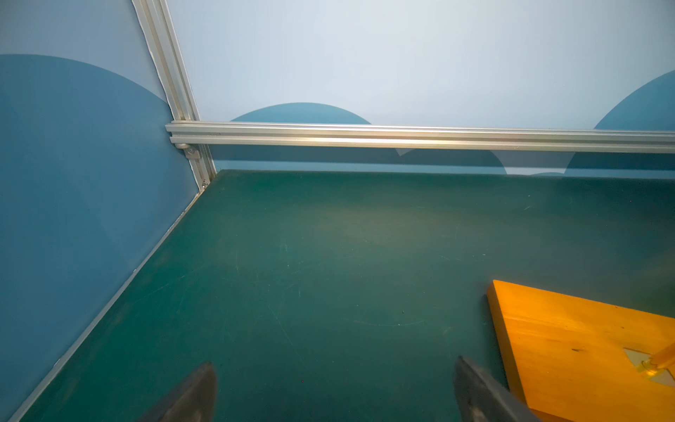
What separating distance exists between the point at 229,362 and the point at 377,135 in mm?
376

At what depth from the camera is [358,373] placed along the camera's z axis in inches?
8.07

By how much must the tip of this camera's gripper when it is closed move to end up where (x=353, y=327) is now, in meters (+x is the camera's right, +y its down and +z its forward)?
(0.022, 0.035, 0.143)

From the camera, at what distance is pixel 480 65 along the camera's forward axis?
1.294ft

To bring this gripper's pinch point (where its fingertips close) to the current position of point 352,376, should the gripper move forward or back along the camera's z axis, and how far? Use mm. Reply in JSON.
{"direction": "forward", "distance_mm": 110}

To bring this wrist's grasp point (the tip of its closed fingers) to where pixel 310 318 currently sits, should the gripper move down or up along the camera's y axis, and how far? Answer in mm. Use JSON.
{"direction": "down", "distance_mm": 29}

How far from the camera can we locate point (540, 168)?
491mm

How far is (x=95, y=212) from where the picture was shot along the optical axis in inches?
11.53

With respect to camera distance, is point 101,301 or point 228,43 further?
point 228,43

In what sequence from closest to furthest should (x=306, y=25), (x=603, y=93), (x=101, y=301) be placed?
(x=101, y=301)
(x=306, y=25)
(x=603, y=93)

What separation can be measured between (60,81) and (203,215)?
19.4 cm

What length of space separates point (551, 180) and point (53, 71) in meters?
0.77

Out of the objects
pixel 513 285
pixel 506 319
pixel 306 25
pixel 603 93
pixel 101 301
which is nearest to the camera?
pixel 506 319

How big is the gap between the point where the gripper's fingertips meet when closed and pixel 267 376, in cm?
13.6

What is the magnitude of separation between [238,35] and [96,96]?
210 millimetres

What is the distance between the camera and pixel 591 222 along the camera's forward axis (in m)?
0.38

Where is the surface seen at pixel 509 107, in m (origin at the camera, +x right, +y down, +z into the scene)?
(0.322, -0.216, 0.430)

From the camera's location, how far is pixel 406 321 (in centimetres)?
24.3

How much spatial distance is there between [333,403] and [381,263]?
0.16 m

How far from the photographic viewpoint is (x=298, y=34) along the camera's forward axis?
0.37 metres

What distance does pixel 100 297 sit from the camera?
0.29 meters

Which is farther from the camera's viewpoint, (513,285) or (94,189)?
(94,189)

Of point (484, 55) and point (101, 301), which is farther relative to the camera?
point (484, 55)

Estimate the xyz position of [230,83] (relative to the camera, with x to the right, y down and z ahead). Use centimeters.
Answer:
(-17.8, -24.6, 41.2)

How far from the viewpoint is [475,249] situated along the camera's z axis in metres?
0.32

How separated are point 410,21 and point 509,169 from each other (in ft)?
1.09

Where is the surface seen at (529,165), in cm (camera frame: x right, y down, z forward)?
(40.6, -13.4, 48.8)
